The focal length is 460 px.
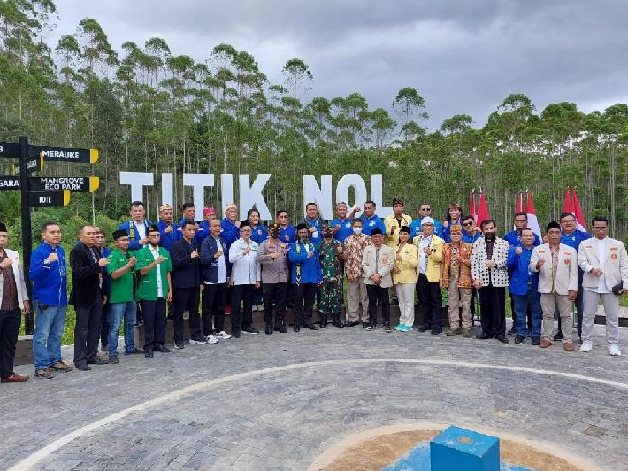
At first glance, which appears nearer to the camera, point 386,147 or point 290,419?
point 290,419

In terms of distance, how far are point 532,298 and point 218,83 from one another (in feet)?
122

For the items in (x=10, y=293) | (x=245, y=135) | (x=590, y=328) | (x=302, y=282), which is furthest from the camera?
(x=245, y=135)

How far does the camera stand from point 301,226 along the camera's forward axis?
7.62 m

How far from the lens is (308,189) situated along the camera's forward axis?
11.3m

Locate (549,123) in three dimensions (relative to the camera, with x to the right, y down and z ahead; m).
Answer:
(21.23, -10.08, 41.12)

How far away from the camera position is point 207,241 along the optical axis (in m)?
6.95

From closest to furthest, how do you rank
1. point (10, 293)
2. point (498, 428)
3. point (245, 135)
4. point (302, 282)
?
point (498, 428)
point (10, 293)
point (302, 282)
point (245, 135)

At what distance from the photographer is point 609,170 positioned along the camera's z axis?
121ft

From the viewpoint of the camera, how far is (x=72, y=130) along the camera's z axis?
118 feet

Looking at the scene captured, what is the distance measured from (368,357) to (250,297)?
91.0 inches

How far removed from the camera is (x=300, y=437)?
388 cm

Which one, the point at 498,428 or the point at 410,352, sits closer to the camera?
the point at 498,428

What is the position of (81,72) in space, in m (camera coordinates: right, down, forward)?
(-21.41, -15.05, 41.99)

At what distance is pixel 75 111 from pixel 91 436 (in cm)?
3718

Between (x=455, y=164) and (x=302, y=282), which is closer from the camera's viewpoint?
(x=302, y=282)

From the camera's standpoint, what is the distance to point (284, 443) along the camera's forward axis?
3.77 metres

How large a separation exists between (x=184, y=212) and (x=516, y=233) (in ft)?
17.1

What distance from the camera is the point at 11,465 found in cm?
343

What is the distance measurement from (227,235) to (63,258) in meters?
2.56

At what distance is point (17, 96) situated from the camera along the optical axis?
103 ft

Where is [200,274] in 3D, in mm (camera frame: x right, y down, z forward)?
(-1744, 590, 6994)

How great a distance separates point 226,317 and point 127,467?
4.50 meters
